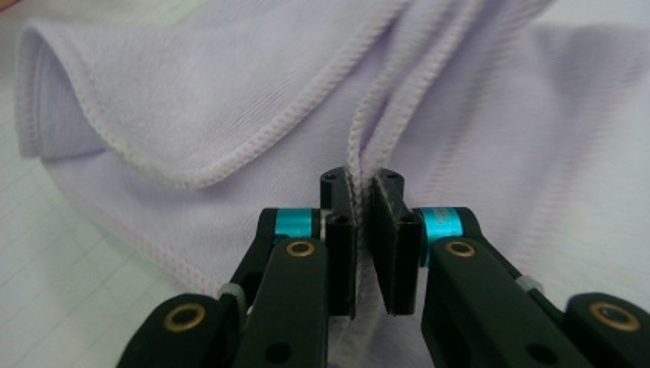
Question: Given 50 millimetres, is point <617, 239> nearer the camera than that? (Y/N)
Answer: N

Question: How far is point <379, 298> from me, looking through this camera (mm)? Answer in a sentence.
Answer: From the lens, point <379, 298> is about 96 millimetres away.

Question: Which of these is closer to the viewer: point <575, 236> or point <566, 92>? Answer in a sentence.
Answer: Looking at point <575, 236> and point <566, 92>, the camera sits closer to point <575, 236>.

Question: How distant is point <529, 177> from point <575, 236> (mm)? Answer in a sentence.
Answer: The segment joining point <575, 236> and point <529, 177> has a length of 27 millimetres.

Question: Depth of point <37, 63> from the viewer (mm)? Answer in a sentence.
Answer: In this image, the depth of point <37, 63> is roughly 140 millimetres.

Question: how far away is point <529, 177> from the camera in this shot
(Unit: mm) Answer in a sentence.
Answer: The range from the camera to point <529, 177> is 132 millimetres.

